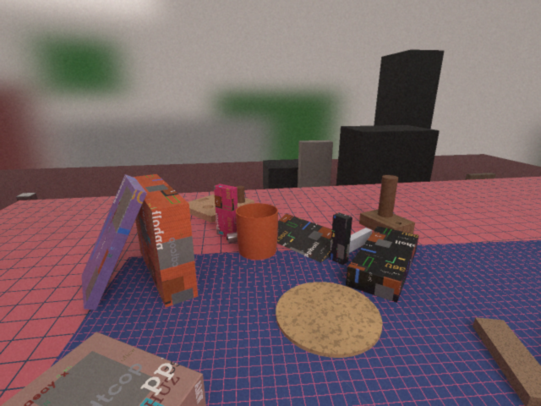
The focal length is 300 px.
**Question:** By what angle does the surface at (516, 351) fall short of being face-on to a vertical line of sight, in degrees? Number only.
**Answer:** 0

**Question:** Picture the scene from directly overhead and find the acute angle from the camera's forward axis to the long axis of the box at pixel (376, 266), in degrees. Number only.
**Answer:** 32

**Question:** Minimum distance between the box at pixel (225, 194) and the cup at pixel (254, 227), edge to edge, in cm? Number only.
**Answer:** 2.4

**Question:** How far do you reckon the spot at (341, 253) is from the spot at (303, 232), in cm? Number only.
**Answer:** 8.0

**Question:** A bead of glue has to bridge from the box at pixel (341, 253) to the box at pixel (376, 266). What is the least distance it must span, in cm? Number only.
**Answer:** 1.4

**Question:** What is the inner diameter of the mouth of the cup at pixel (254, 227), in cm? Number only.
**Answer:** 5.3

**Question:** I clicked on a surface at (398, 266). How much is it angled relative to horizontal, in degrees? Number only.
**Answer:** 0

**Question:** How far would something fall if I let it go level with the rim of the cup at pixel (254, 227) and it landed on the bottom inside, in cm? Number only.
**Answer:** 5.6

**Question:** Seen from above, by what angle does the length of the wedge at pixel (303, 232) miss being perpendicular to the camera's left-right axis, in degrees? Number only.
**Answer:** 45

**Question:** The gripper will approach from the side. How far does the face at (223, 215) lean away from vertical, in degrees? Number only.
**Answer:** 0

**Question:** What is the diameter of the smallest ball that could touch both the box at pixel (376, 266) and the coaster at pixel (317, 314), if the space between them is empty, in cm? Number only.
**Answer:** 0.6

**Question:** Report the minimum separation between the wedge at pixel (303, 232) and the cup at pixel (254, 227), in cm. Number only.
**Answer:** 0.9

